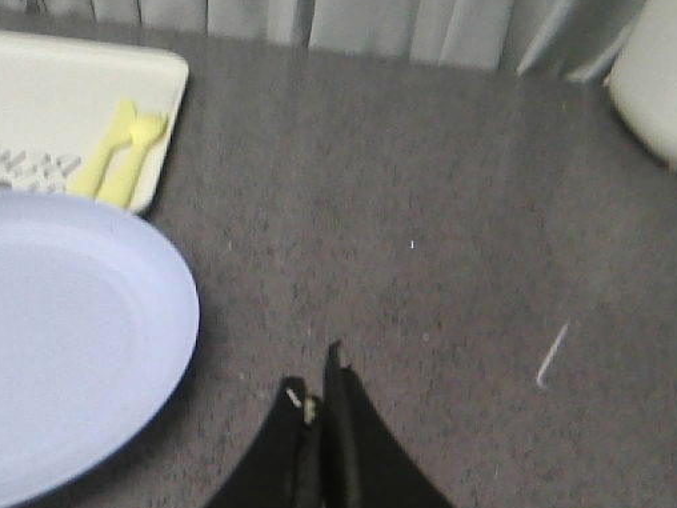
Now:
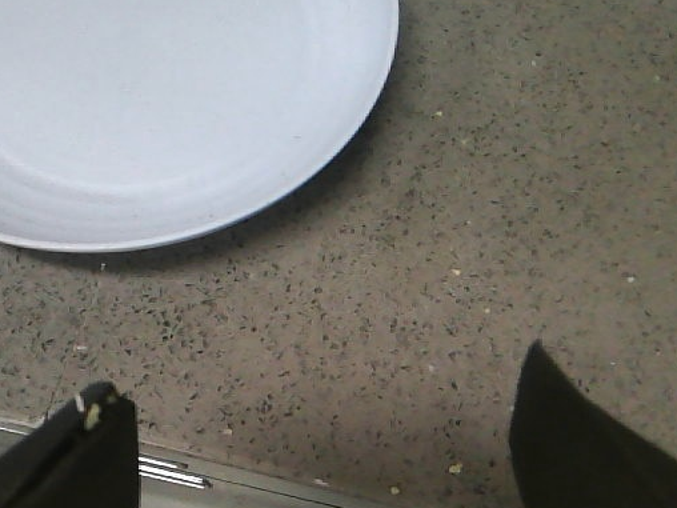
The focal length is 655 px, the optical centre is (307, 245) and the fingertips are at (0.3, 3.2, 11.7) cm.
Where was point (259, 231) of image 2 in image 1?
[94, 489]
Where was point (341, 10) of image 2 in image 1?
[160, 309]
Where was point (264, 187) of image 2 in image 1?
[96, 449]
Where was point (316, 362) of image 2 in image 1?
out of view
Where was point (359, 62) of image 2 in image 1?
[174, 344]
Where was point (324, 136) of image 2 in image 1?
[146, 403]
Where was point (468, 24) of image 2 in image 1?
[259, 309]
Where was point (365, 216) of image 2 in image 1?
[185, 463]
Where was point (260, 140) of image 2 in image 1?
[94, 413]
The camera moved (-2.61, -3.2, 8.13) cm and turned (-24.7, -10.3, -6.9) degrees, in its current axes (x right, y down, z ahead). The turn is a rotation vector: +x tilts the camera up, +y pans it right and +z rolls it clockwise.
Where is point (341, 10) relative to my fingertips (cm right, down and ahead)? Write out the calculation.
Same point in image 1: (160, 309)
Lens distortion: small
Without the rotation = (160, 309) rotated by (24.7, 10.3, 6.9) degrees = (288, 8)
Disparity in x = 288 - 341 = -53 px
Pixels from centre = 288 - 307 = -19 px
Depth = (focal length × move right - pixels from centre × move ahead) / disparity = (655 × (-2.61) - (-19) × 8.13) / (-53) = (-1709.55 - (-154.47)) / (-53) = -1555.08 / (-53) = 29.3 cm
Right of the camera = (x - centre x) × depth / focal length = (341 - 307) × 29.3 / 655 = 1.5 cm
Down from the camera = (y - centre y) × depth / focal length = (10 - 245) × 29.3 / 655 = -10.5 cm
From the fingertips = (right, down, depth) - fingertips = (1.5, -10.5, 29.3) - (0.3, 3.2, 11.7) = (1.2, -13.7, 17.6) cm
If I closed now, would that point be between the fingertips? no
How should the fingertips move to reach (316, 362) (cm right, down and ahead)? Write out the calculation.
Same point in image 1: out of view, so can't triangulate
Estimated depth ≈ 23.7 cm
Right of the camera = (x - centre x) × depth / focal length = (316 - 307) × 23.7 / 655 = 0.3 cm
Down from the camera = (y - centre y) × depth / focal length = (362 - 245) × 23.7 / 655 = 4.2 cm
From the fingertips = (right, down, depth) - fingertips = (0.3, 4.2, 23.7) - (0.3, 3.2, 11.7) = (0.0, 1.0, 12.0) cm
If I closed now, would that point be between the fingertips? no
